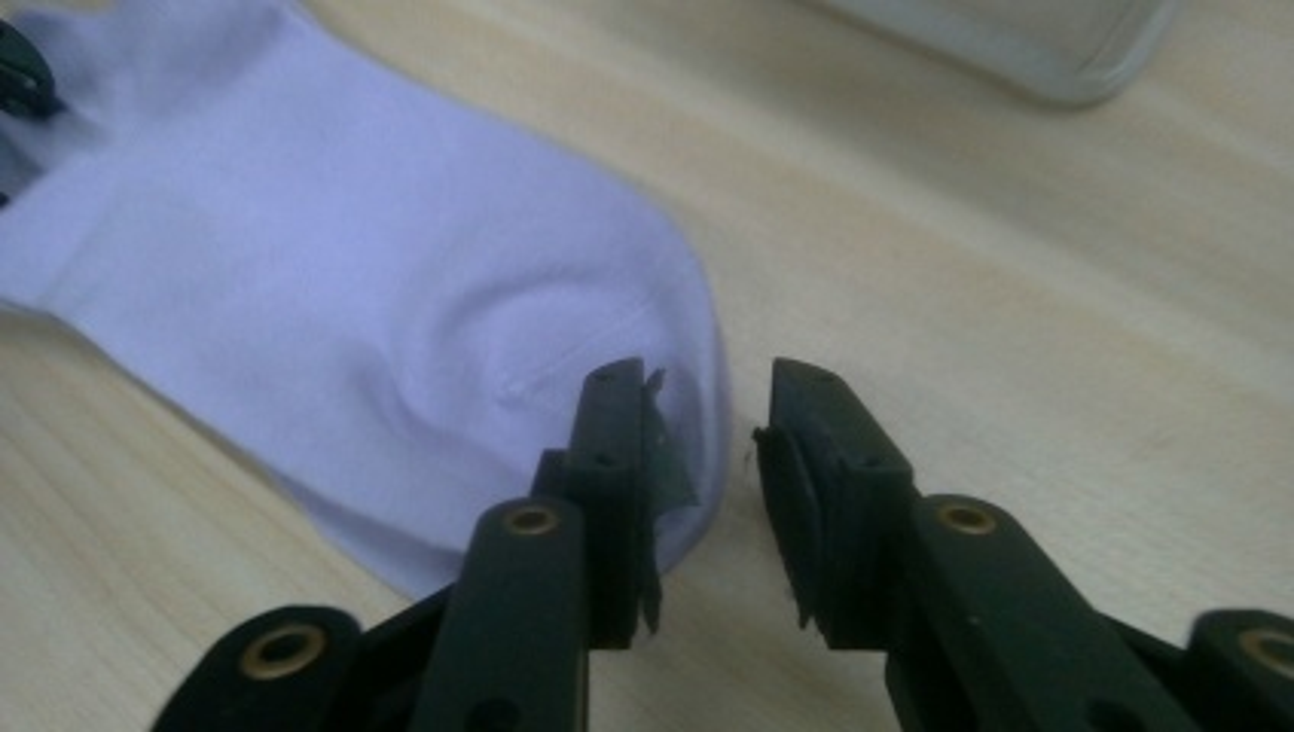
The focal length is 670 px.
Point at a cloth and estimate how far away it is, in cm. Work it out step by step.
Location: (358, 266)
Edge pixels: (260, 458), (451, 100)
Size in the image = √((451 − 260)² + (458 − 100)²) = 406 px
Actual size ≈ 7.9 cm
Distance from the camera = focal length × actual size / size in the image = 670 × 7.9 / 406 = 13.0 cm
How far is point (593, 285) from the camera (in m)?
0.111
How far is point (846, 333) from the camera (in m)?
0.125
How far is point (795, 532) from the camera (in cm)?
8.0
